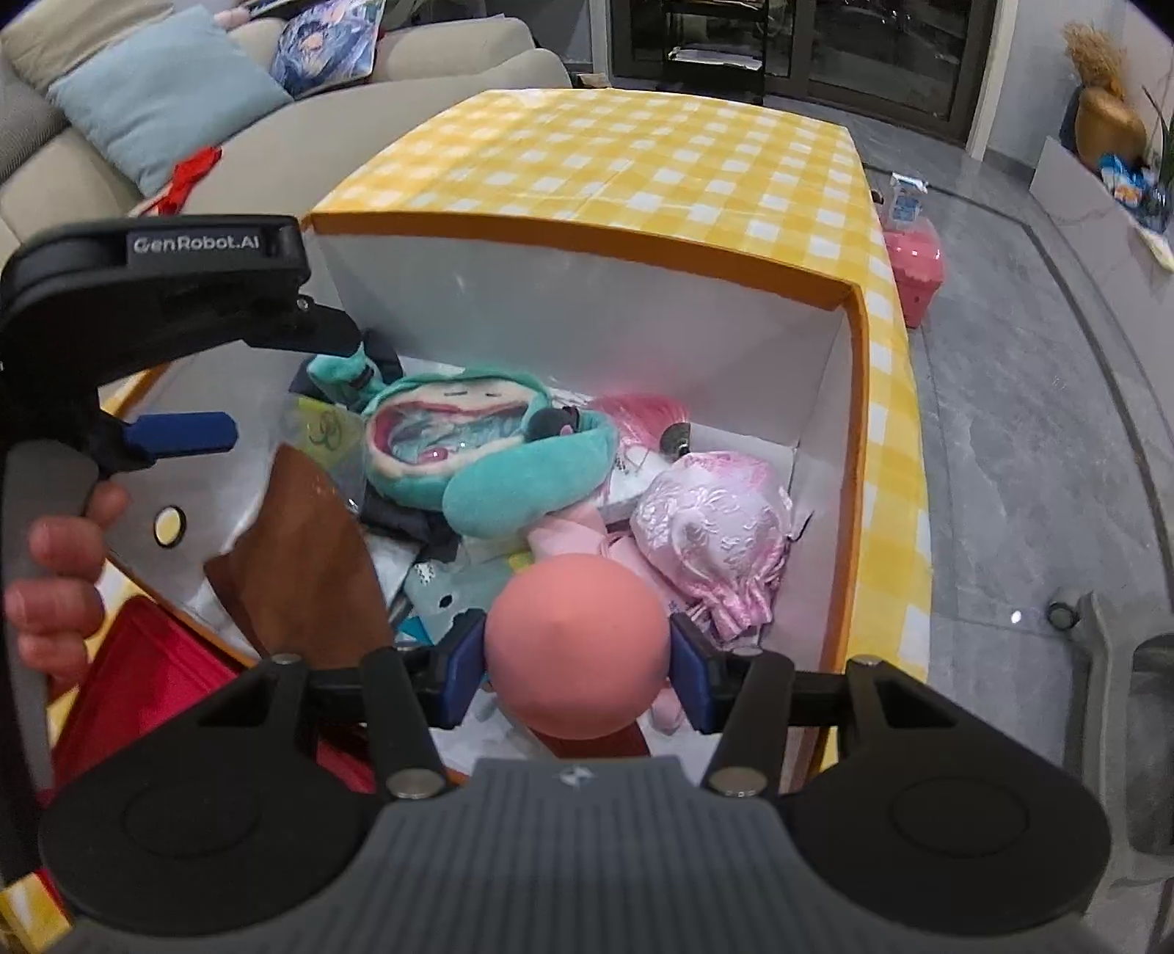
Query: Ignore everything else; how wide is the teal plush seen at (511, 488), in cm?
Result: Something like 2.7 cm.
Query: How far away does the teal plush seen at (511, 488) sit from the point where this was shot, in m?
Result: The camera is 0.197 m from the teal plush seen at (511, 488).
